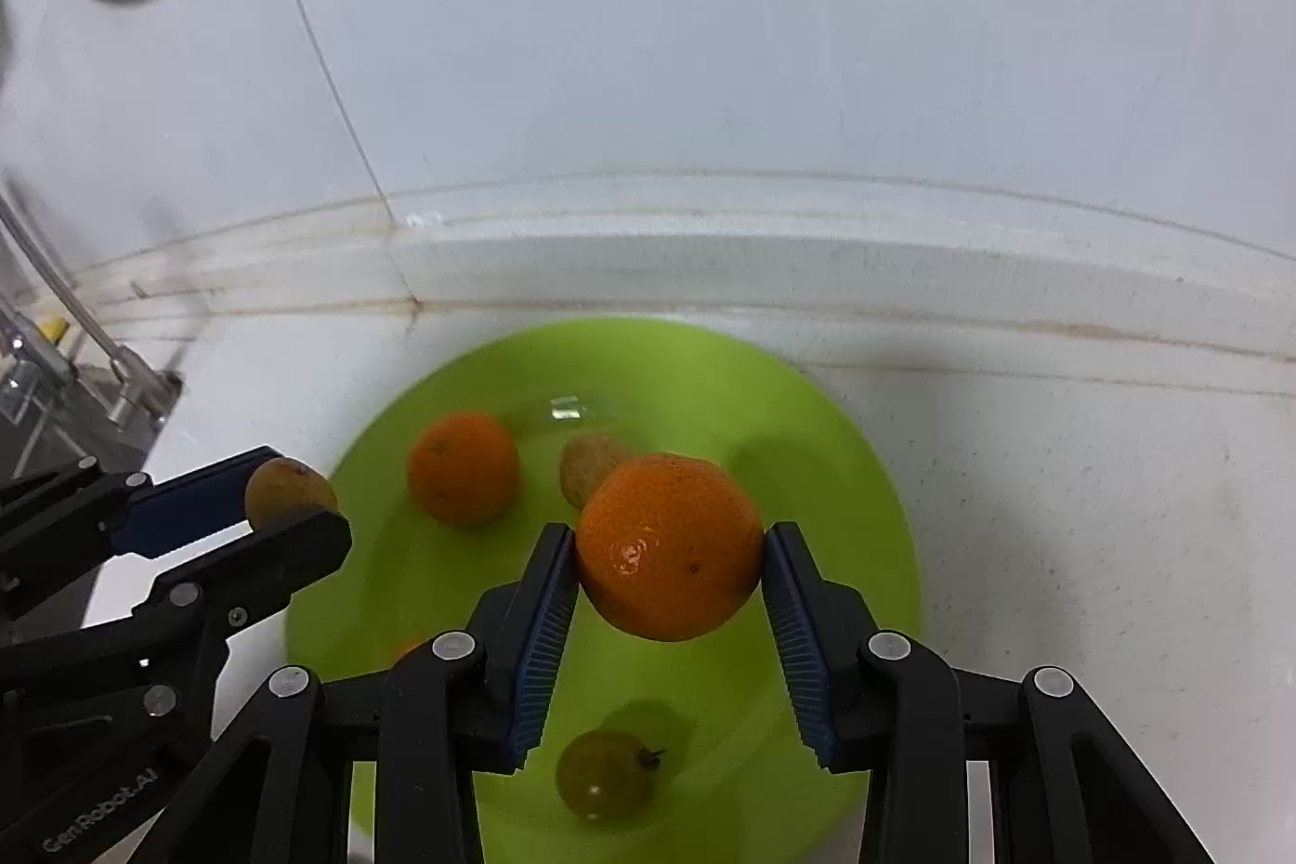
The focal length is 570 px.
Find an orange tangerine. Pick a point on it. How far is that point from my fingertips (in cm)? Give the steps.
Where the fingertips would meet: pixel (673, 542), depth ~ 12.9 cm
Orange tangerine: pixel (669, 544), depth ~ 10.5 cm
Forward = object depth - fingertip depth = 10.5 - 12.9 = -2.4 cm
Right of the fingertips ~ -0.1 cm
Down from the fingertips ~ -0.6 cm
Distance = sqrt(forward**2 + right**2 + down**2) = sqrt((-2.4)**2 + (-0.1)**2 + (-0.6)**2) = 2.5 cm
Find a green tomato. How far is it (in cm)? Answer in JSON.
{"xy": [607, 774], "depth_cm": 12.4}
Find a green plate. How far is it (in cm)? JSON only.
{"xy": [811, 414], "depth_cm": 19.5}
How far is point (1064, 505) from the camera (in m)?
0.178
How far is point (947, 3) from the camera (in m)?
0.143
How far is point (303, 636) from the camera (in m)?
0.161
